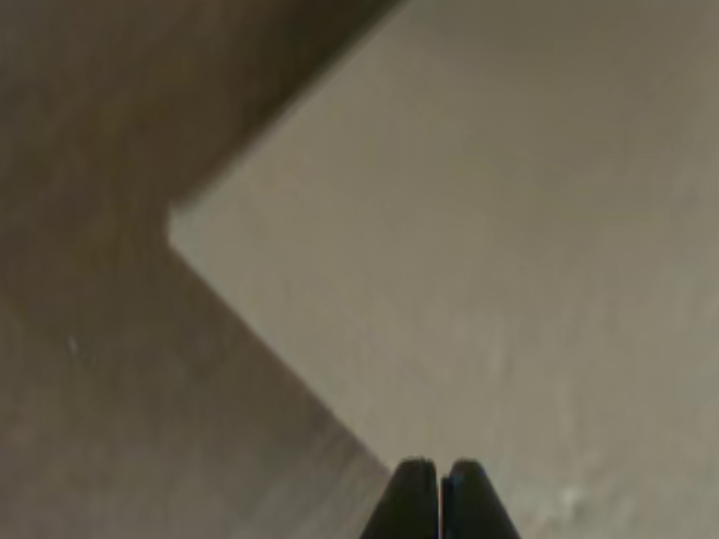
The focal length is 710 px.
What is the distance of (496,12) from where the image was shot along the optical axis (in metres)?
0.158

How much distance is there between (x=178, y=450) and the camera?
268 millimetres

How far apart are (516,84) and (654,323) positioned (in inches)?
2.37

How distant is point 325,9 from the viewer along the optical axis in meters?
0.262

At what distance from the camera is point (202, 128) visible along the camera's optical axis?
26.3cm

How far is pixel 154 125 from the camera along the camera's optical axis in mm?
263

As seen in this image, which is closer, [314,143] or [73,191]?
[314,143]

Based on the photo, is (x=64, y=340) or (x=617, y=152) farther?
(x=64, y=340)

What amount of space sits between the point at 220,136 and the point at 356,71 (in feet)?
0.375

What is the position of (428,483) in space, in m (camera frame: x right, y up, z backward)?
(0.008, -0.025, -0.085)

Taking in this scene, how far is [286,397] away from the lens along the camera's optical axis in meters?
0.268

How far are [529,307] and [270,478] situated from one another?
15.5 cm

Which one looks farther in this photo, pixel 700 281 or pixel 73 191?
pixel 73 191

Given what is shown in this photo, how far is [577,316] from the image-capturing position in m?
0.146

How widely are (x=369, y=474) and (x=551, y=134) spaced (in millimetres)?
163

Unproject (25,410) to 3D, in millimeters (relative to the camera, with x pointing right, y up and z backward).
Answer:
(-116, -49, -267)

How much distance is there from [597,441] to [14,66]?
9.13 inches

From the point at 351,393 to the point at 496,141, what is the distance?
62 mm

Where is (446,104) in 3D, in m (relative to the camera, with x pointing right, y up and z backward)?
(0.019, 0.037, -0.156)

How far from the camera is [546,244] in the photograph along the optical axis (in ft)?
0.488

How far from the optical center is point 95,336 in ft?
0.873
